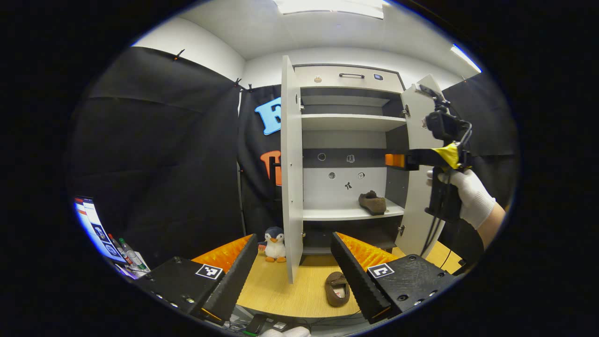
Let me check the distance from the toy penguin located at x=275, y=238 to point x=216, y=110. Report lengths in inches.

39.0

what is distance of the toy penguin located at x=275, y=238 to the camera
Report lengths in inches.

28.1

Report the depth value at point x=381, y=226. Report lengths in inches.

28.9

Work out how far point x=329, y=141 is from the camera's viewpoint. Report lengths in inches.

31.8

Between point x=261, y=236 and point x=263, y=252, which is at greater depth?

point x=261, y=236

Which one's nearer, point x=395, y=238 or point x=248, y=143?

point x=395, y=238

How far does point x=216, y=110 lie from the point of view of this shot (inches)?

32.7

